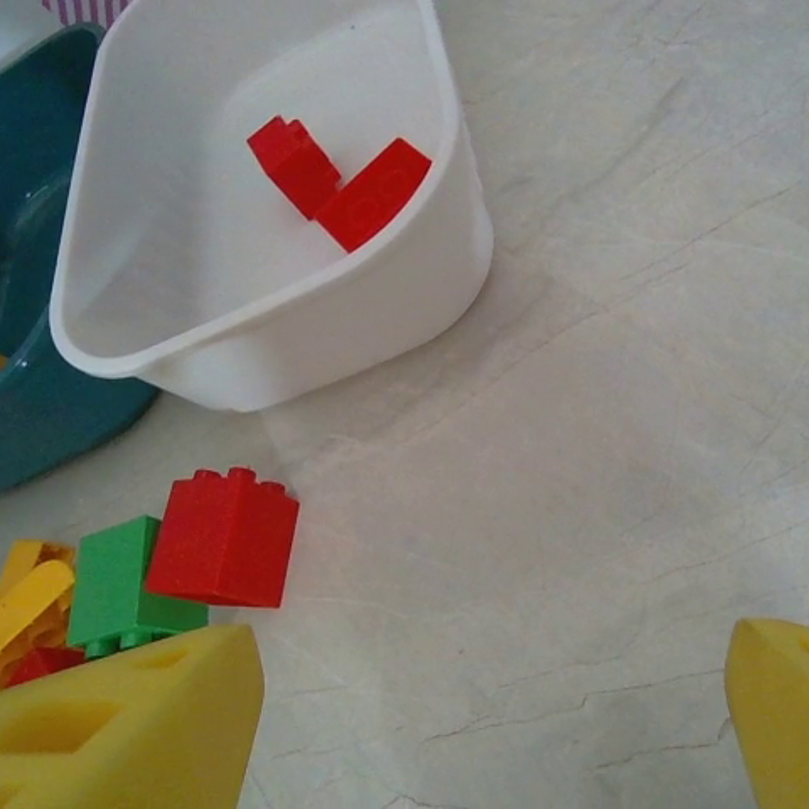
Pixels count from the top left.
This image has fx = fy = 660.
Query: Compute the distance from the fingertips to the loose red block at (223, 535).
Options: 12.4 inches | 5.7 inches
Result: 5.7 inches
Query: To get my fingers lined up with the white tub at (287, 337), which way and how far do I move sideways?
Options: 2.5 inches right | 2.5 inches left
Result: 2.5 inches left
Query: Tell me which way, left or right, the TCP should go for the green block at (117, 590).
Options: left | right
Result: left
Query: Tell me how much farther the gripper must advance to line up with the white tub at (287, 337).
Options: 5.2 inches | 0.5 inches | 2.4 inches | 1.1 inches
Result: 5.2 inches
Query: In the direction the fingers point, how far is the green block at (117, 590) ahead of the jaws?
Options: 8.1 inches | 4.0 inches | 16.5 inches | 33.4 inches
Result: 4.0 inches
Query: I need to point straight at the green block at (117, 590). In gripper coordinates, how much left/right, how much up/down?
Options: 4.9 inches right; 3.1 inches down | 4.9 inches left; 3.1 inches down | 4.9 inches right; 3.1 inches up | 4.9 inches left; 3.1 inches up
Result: 4.9 inches left; 3.1 inches down
